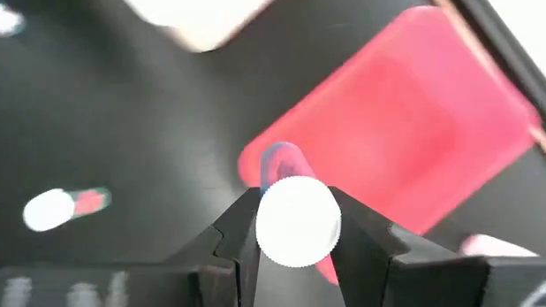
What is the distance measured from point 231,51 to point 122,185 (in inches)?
6.48

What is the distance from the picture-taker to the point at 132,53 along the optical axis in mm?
275

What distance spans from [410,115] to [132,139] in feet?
0.856

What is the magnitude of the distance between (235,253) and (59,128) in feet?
0.972

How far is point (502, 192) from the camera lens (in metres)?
0.264

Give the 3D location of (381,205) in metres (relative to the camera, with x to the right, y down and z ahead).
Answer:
(0.099, 0.048, 0.264)

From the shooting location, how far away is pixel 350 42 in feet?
0.887

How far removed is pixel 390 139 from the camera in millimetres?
264

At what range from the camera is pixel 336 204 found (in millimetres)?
86

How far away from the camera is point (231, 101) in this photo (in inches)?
10.73

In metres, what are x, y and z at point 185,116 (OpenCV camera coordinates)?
(-0.083, -0.035, 0.273)

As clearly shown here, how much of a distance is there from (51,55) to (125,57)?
75 mm

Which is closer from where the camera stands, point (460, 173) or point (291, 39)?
point (460, 173)

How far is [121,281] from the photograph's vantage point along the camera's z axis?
3.3cm

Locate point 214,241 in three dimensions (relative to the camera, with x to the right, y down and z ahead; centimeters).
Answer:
(-1.3, 2.0, 6.6)

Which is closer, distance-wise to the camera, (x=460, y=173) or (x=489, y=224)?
(x=460, y=173)

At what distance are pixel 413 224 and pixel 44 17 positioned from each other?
38.8 cm

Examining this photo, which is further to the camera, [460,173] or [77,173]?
[77,173]

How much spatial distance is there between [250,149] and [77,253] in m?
0.206

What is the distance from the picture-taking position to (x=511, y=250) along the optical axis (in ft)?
0.846

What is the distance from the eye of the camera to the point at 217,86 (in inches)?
10.75
